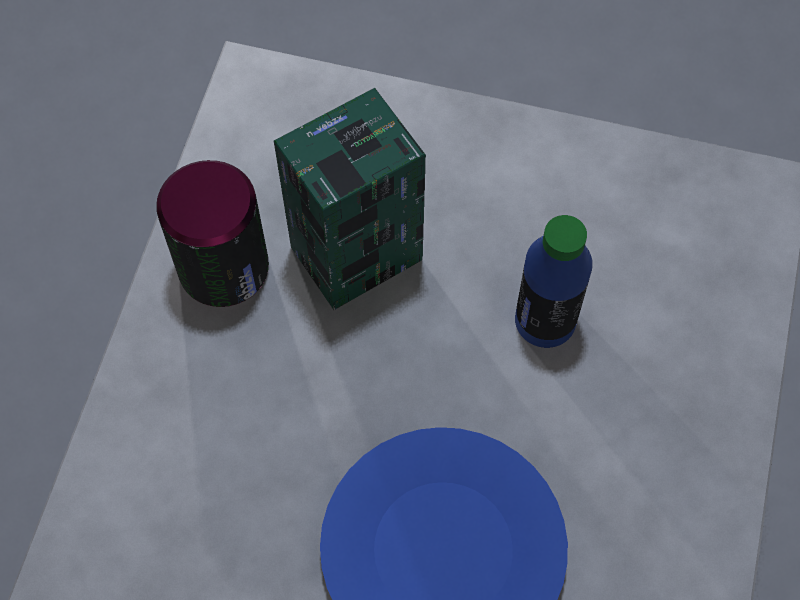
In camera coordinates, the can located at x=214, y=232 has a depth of 37.3 in.
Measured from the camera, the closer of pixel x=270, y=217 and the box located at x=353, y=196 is the box located at x=353, y=196.
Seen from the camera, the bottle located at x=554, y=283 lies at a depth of 36.7 in.
